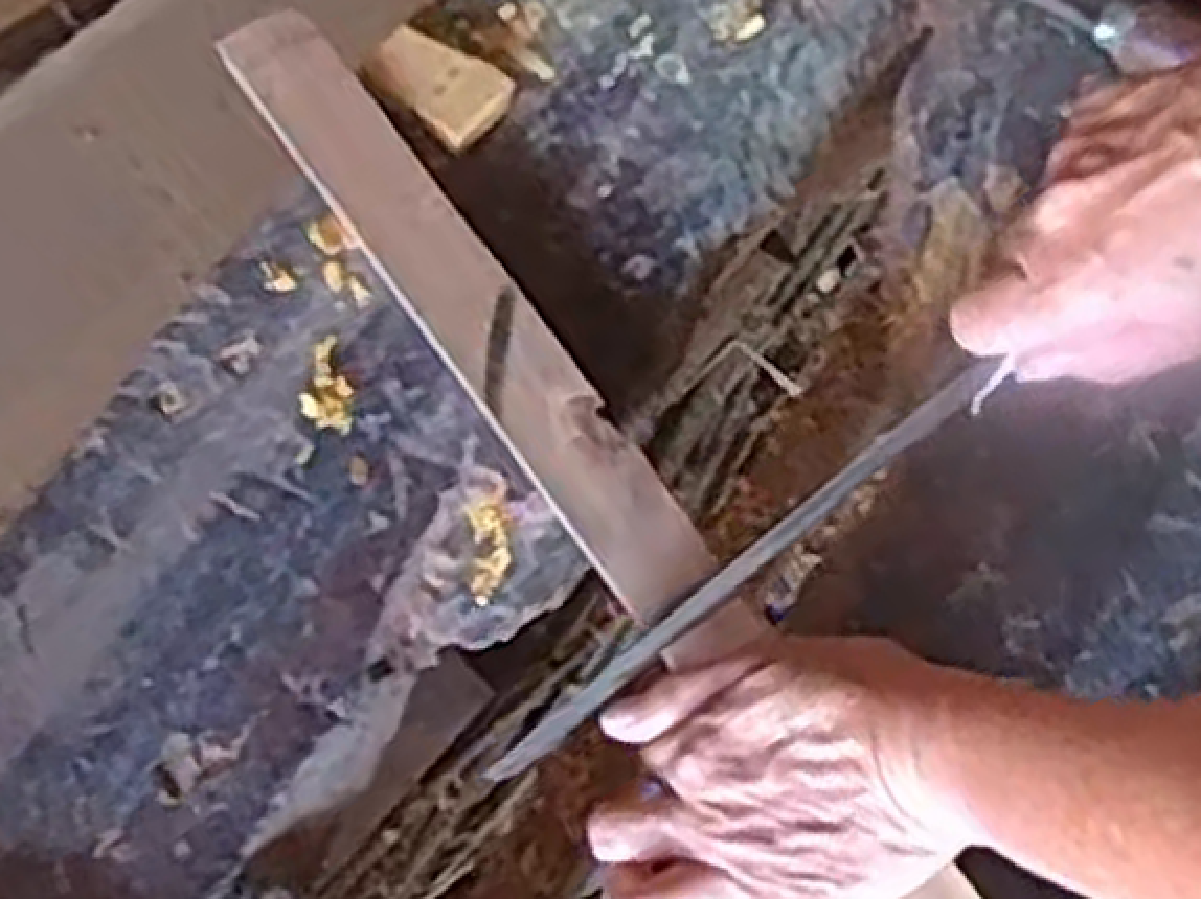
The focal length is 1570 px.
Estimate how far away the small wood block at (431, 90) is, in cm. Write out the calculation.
Edges: (384, 39), (494, 129)
Real size ≈ 5.5 cm
Size in the image = sqrt((494 - 384)^2 + (129 - 39)^2) = 142 px
Distance = focal length * real size / size in the image = 1570 * 5.5 / 142 = 60.8 cm
